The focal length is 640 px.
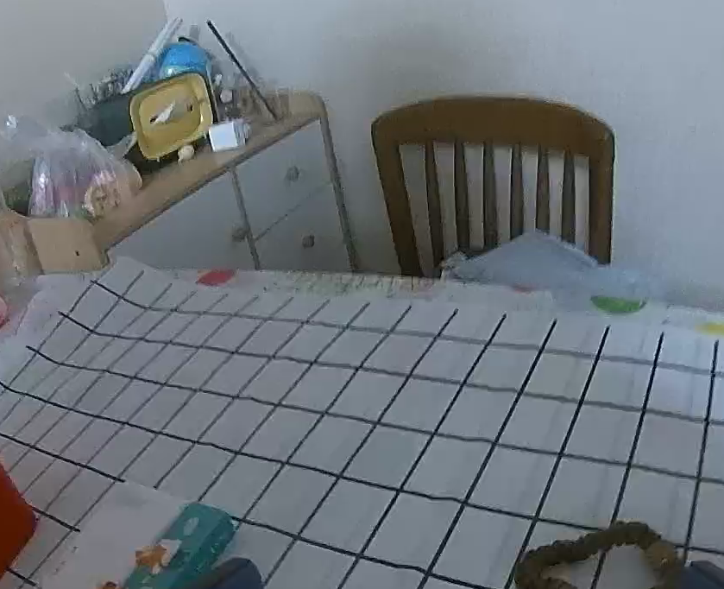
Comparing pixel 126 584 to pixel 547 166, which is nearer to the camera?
pixel 126 584

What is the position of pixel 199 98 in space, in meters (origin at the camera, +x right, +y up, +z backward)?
(-0.298, 0.359, -1.102)

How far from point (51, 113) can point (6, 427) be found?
2.070 ft

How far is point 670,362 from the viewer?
37.6 centimetres

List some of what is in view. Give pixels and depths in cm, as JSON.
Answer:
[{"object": "wooden chair", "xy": [484, 172], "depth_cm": 109.6}, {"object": "checked tablecloth", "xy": [400, 432], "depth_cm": 37.6}, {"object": "teal tissue pack", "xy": [191, 539], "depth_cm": 30.7}]

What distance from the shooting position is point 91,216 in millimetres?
868

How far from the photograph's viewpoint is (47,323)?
23.65 inches

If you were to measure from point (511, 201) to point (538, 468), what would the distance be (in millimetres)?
816

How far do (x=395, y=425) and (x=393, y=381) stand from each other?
0.145 ft

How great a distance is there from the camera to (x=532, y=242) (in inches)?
39.79

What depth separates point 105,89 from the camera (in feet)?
3.644

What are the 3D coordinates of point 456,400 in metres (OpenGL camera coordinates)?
(0.058, -0.065, -0.389)

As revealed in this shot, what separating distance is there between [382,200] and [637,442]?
1008mm

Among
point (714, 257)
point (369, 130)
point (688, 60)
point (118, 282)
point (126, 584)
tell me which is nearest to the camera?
point (126, 584)

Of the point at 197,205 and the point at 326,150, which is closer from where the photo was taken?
the point at 197,205

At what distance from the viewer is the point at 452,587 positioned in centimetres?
26.9

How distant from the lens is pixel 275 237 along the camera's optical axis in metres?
1.118

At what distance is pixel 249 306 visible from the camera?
1.853 feet
